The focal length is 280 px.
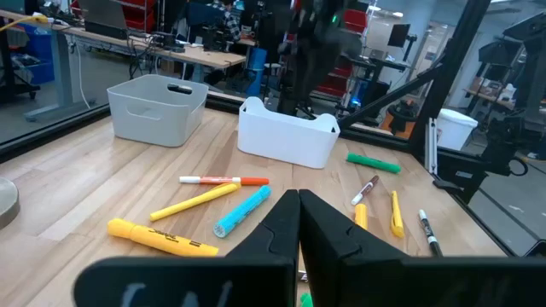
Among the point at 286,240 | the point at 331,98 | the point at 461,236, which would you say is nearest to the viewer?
the point at 286,240

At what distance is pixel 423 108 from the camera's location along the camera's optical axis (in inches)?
28.21

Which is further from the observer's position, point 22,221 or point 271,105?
point 271,105

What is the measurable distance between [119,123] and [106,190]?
166 millimetres

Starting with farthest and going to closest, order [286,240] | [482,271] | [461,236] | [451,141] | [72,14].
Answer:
[451,141]
[72,14]
[461,236]
[286,240]
[482,271]

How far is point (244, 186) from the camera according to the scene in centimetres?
43.4

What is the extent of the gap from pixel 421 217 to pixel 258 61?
332.0 cm

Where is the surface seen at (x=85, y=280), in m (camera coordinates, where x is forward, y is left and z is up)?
(0.035, 0.024, -0.016)

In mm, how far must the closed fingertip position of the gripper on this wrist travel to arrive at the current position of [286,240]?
44

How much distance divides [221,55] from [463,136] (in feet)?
9.735

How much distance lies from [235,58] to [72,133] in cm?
191.8

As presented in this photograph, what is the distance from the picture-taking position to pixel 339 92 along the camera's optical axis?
4419mm

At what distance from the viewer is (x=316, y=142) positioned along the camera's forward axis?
0.528 m

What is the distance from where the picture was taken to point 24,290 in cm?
22.3

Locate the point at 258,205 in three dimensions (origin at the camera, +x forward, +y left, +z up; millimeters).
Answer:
(397, 23, -70)

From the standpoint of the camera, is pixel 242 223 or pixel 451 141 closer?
pixel 242 223

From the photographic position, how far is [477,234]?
44.6 cm

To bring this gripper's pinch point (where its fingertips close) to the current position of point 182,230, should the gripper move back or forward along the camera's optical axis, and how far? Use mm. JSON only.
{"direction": "forward", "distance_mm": 211}

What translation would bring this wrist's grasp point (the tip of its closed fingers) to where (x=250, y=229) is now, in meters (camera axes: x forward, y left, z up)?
(0.237, 0.041, -0.073)

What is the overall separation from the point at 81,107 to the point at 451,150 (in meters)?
3.053

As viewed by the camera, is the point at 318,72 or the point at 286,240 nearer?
the point at 286,240

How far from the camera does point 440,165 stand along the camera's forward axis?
2.501 ft

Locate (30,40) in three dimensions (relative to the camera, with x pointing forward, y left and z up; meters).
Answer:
(2.783, 2.487, 1.178)

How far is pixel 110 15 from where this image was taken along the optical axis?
6.745 feet

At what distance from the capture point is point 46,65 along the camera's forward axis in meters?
2.835

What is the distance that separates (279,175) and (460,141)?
3.619m

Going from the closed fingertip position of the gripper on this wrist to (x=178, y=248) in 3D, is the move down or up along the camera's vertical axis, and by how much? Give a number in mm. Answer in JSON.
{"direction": "down", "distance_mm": 75}
